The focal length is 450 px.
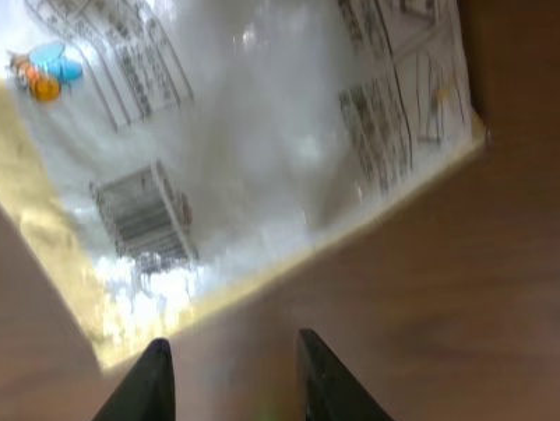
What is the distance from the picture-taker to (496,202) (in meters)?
0.177

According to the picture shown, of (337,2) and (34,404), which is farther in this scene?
(34,404)

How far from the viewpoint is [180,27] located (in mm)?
119

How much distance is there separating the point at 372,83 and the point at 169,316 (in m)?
0.120

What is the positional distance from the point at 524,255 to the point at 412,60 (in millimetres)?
105

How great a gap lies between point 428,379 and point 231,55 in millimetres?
202

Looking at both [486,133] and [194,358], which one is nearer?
[486,133]

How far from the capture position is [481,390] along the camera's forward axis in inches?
10.32

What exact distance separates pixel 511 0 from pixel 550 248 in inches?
4.22

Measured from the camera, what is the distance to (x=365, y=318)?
21.0 cm

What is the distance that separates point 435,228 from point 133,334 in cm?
13.0

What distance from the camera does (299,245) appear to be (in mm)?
175

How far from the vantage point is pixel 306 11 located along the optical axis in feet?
0.407

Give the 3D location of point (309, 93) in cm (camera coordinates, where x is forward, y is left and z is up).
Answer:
(13.7, -0.8, 3.5)

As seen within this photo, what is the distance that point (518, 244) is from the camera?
0.193 metres

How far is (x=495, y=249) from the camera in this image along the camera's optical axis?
7.59 inches

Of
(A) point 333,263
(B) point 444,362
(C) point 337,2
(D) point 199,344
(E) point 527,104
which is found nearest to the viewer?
(C) point 337,2

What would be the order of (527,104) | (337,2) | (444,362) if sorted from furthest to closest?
(444,362) → (527,104) → (337,2)

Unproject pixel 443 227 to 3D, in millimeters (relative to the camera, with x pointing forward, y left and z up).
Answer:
(181, -61, -6)

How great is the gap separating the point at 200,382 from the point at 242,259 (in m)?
0.091

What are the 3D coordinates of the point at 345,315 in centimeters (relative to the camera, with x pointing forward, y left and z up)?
(20.8, -2.8, -4.7)

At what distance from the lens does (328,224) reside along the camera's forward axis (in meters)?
0.171

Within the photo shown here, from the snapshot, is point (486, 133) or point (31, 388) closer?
point (486, 133)
